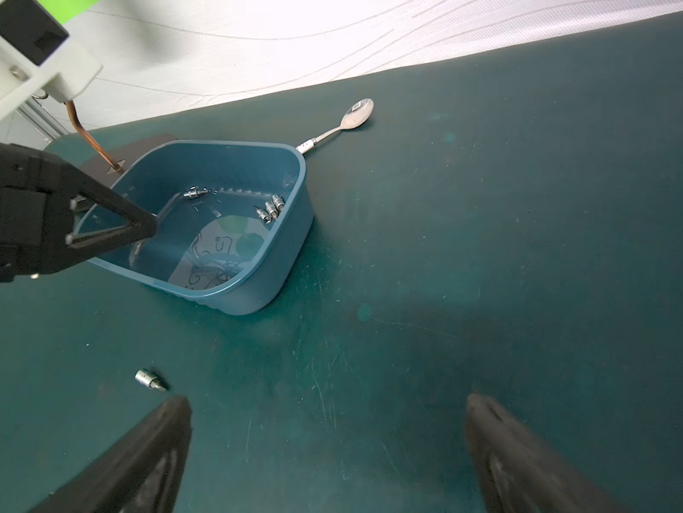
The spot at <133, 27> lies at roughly 0.426 m from the camera.
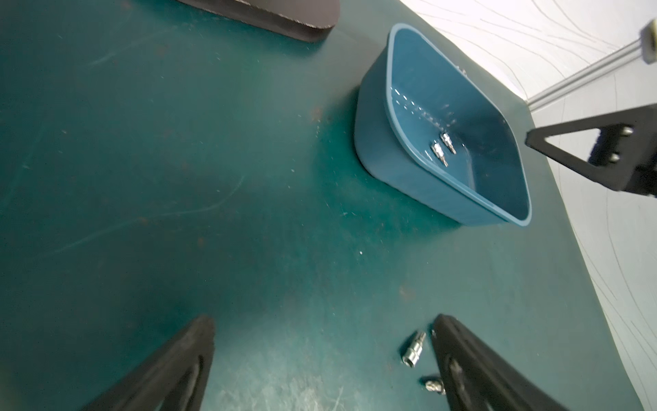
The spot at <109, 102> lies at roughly 0.139 m from the camera.
